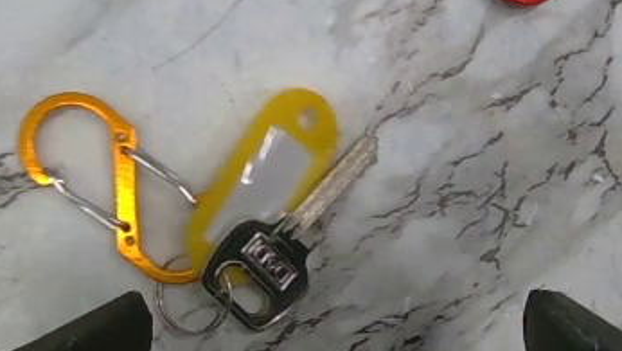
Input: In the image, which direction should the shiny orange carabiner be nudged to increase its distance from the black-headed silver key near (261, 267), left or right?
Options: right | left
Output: left
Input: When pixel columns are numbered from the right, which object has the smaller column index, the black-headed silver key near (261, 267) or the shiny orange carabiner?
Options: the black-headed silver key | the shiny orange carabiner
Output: the black-headed silver key
